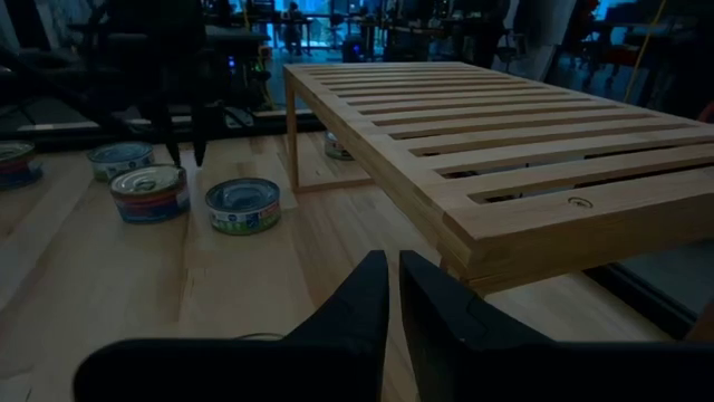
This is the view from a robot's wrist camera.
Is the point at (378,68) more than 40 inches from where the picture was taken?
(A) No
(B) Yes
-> A
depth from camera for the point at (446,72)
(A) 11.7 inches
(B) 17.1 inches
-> B
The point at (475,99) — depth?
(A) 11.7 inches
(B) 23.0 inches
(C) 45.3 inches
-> A
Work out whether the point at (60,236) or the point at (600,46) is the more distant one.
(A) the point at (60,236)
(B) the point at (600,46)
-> B
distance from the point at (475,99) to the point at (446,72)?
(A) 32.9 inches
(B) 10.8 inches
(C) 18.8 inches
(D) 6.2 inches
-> D
